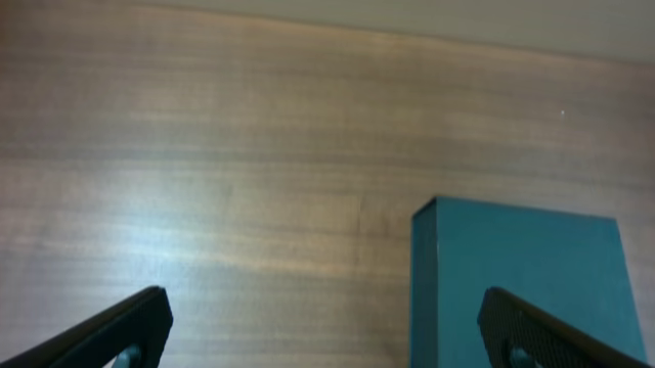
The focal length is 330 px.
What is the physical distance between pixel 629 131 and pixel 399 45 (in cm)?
37.2

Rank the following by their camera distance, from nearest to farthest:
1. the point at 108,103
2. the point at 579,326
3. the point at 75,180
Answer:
1. the point at 579,326
2. the point at 75,180
3. the point at 108,103

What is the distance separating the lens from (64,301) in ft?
1.167

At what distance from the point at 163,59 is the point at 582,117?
63.1cm

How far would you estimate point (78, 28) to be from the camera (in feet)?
1.585

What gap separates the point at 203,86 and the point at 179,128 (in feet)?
0.235

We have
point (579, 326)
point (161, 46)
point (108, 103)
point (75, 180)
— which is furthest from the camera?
point (161, 46)

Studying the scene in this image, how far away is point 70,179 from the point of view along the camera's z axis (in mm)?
403

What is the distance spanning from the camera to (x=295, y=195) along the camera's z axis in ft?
1.376

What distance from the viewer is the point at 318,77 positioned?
48.6 cm

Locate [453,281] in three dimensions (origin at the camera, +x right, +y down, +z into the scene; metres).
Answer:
(0.121, 0.093, 0.317)

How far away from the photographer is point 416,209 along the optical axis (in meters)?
0.426

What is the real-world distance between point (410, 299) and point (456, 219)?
11.3 centimetres

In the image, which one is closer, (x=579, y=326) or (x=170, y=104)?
(x=579, y=326)

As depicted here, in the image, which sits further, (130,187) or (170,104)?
(170,104)

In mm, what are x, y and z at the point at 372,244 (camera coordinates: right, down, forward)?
(54, 73, 405)

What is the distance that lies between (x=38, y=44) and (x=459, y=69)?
61.6cm

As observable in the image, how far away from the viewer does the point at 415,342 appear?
35.4 cm

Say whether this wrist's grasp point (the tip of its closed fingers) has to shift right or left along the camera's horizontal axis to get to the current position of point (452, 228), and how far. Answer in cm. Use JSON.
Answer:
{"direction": "right", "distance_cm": 12.7}

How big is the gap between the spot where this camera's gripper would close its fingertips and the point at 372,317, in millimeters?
308

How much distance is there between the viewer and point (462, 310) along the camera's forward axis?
308mm

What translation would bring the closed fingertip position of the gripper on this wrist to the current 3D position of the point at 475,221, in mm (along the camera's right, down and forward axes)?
(152, 4, 244)

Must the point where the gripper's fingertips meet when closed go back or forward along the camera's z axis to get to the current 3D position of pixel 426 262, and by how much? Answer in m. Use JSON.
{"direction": "forward", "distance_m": 0.257}

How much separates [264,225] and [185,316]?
5.12 inches

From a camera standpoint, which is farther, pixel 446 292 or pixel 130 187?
pixel 130 187

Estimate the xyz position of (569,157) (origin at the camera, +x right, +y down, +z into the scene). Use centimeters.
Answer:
(34.8, -3.9, 47.3)

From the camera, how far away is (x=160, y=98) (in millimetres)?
453
